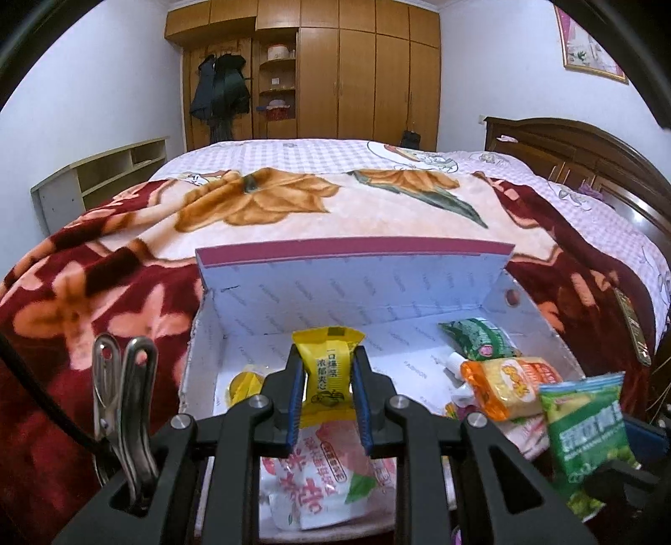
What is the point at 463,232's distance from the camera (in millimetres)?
414

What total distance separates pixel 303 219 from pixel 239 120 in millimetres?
2979

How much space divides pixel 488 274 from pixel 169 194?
0.58 metres

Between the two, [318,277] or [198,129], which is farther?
[198,129]

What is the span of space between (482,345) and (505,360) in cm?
3.4

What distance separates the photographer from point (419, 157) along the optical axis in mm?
791

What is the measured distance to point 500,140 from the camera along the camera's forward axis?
1414mm

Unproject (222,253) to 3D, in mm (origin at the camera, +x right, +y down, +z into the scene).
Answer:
(-69, -22, 163)

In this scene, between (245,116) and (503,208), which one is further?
(245,116)

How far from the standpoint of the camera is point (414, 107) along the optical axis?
221.3cm

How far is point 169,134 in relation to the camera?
2.07 metres

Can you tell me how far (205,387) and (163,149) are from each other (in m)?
2.15

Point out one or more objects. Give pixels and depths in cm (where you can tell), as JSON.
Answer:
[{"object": "white-and-pink pouch", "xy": [323, 473], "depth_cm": 10.4}, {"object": "red floral blanket", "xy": [84, 293]}]

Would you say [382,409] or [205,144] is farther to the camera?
[205,144]

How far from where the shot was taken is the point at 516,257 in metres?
0.36

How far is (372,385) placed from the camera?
8.9 centimetres

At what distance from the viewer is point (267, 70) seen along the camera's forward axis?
2.15 metres

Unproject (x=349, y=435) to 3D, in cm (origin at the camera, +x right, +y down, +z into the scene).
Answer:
(1.3, 7.8, 11.9)
